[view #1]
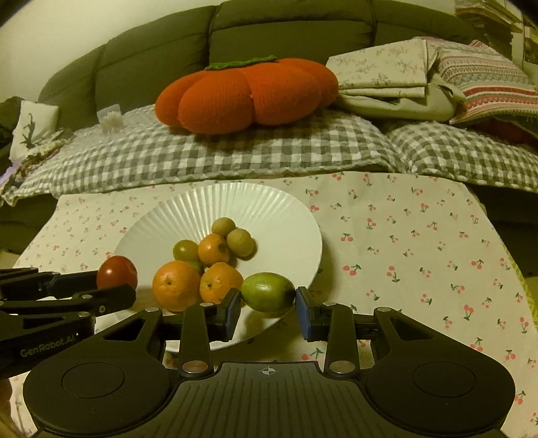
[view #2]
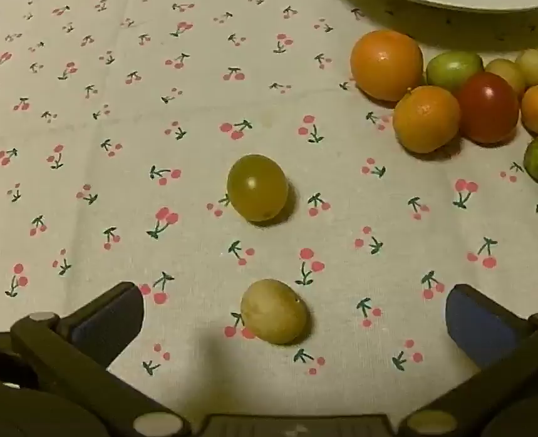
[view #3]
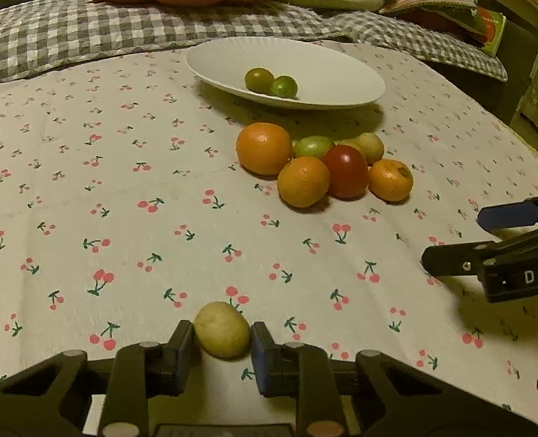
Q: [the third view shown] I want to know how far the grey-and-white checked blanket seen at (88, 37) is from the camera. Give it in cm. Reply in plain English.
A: The image puts the grey-and-white checked blanket seen at (88, 37) at a depth of 39 centimeters.
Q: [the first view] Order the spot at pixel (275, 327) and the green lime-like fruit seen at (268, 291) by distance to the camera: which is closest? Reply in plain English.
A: When the spot at pixel (275, 327) and the green lime-like fruit seen at (268, 291) are compared by distance to the camera, the closer is the green lime-like fruit seen at (268, 291).
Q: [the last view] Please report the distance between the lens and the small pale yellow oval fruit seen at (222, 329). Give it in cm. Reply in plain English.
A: In camera coordinates, the small pale yellow oval fruit seen at (222, 329) has a depth of 14 centimeters.
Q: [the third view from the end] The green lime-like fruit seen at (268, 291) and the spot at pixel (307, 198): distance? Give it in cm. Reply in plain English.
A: The distance from the green lime-like fruit seen at (268, 291) to the spot at pixel (307, 198) is 21 centimeters.
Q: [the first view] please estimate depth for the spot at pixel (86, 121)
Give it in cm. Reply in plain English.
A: The distance between the lens and the spot at pixel (86, 121) is 85 centimeters.
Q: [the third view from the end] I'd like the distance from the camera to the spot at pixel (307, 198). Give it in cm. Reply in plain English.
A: In camera coordinates, the spot at pixel (307, 198) has a depth of 33 centimeters.
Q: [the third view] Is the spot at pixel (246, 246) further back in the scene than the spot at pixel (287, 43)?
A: no
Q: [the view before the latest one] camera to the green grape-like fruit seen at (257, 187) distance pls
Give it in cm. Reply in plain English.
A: Looking through the camera, the green grape-like fruit seen at (257, 187) is about 21 centimeters away.
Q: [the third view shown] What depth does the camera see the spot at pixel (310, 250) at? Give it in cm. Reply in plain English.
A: By my estimate, the spot at pixel (310, 250) is 21 centimeters from the camera.
